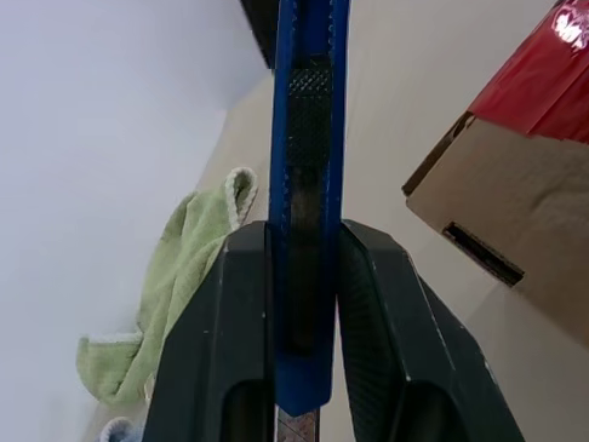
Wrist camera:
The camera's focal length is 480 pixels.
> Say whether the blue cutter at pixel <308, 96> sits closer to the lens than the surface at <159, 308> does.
Yes
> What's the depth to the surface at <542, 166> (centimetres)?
11.7 cm
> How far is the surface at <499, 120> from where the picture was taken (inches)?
5.2 in
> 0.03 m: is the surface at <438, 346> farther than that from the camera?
Yes
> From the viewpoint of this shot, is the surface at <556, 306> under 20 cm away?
Yes
